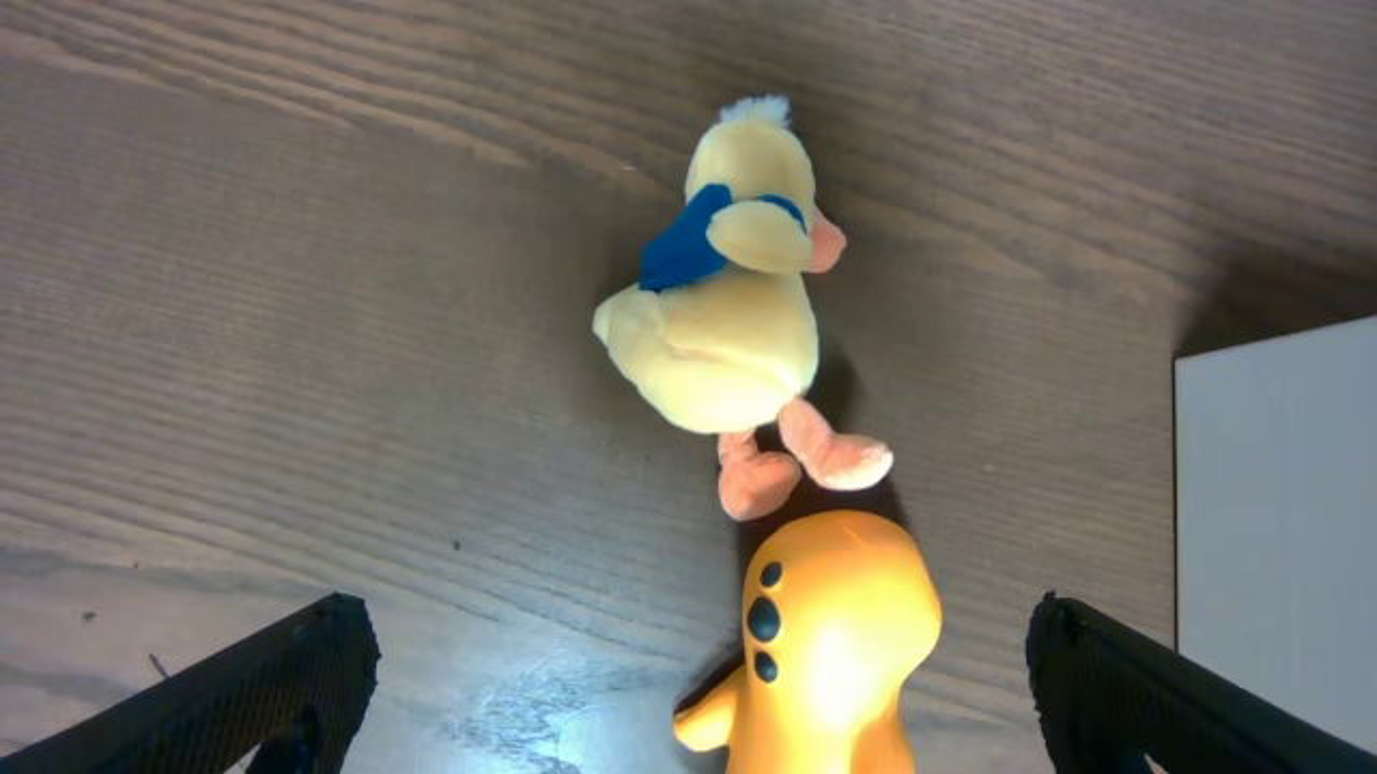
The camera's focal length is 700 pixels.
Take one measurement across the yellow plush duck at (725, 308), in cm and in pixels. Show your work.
Real size ≈ 12.8 cm
Opposite edges: (688, 172), (780, 504)
Size in the image = √((780 - 688)² + (504 - 172)²) = 345 px
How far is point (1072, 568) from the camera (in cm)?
28.2
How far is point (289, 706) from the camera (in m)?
0.079
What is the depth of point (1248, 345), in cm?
26.9
